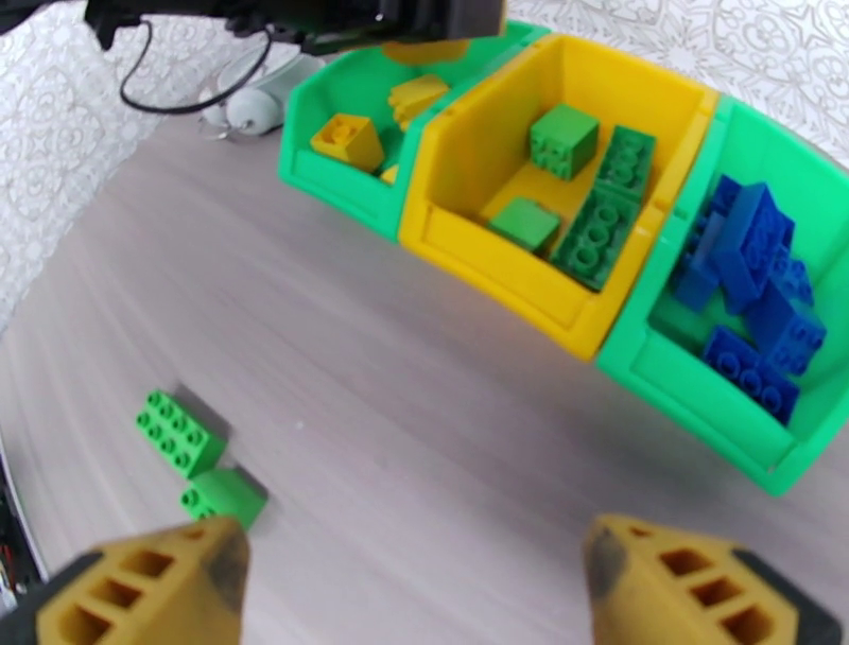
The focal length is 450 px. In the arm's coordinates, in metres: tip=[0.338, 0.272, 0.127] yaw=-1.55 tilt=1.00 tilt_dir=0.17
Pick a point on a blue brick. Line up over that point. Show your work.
Blue brick: pixel (729, 354)
Going straight down, the gripper lands at: (482, 547)
Error right in the picture ≈ 0.132 m
Error up in the picture ≈ 0.071 m
Picture right, in the arm's axes = (cos(yaw), sin(yaw)) = (cos(-1.55), sin(-1.55)) = (0.021, -1.000)
Picture up, in the arm's axes = (-sin(yaw), cos(yaw)) = (1.000, 0.021)
Move = error right · picture right + error up · picture up = 0.132 · (0.021, -1.000) + 0.071 · (1.000, 0.021) = (0.074, -0.131) m
Goal = tip + move = (0.338, 0.272) + (0.074, -0.131) = (0.412, 0.141) m
Distance to move = √(0.074² + (-0.131)²) = 0.150 m
Lined up to begin with (within 0.02 m)? 0.150 ≥ 0.02, so no
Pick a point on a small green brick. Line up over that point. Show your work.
Small green brick: pixel (219, 491)
Going straight down, the gripper lands at: (482, 547)
Error right in the picture ≈ -0.138 m
Error up in the picture ≈ 0.024 m
Picture right, in the arm's axes = (cos(yaw), sin(yaw)) = (cos(-1.55), sin(-1.55)) = (0.021, -1.000)
Picture up, in the arm's axes = (-sin(yaw), cos(yaw)) = (1.000, 0.021)
Move = error right · picture right + error up · picture up = -0.138 · (0.021, -1.000) + 0.024 · (1.000, 0.021) = (0.021, 0.139) m
Goal = tip + move = (0.338, 0.272) + (0.021, 0.139) = (0.359, 0.411) m
Distance to move = √(0.021² + 0.139²) = 0.141 m
Lined up to begin with (within 0.02 m)? 0.141 ≥ 0.02, so no
